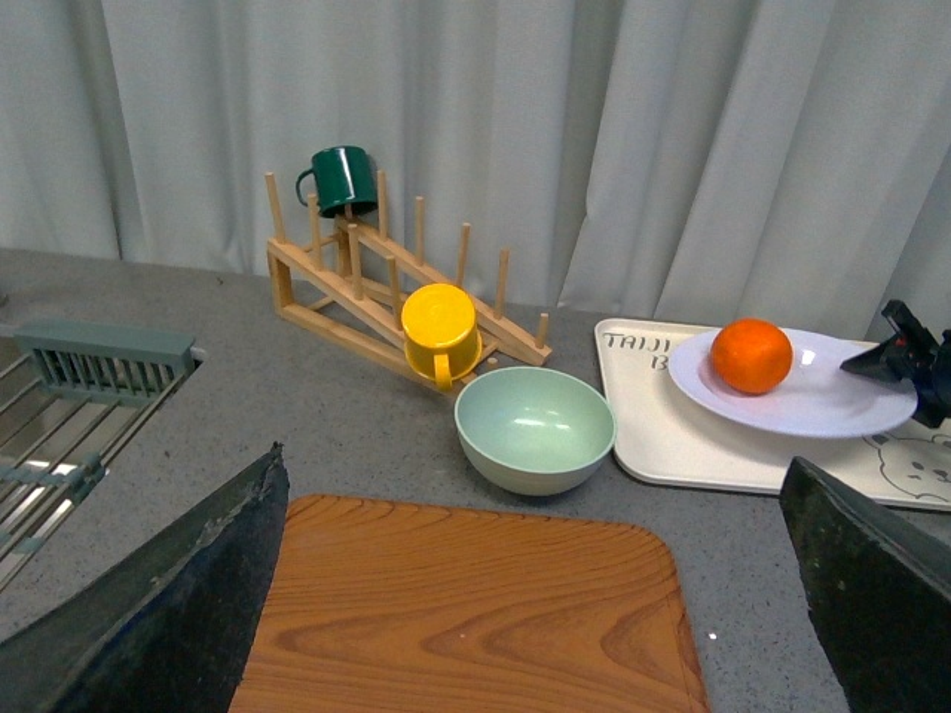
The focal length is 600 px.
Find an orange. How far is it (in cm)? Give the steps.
Pixel: (751, 352)
Edge pixels: (724, 327), (780, 383)
Apparent size = sqrt((780 - 724)**2 + (383 - 327)**2) = 79 px
Physical size ~ 7.8 cm
Distance = focal length * physical size / apparent size = 600 * 7.8 / 79 = 59.2 cm
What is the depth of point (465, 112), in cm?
66.4
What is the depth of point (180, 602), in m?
0.069
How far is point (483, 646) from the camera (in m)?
0.374
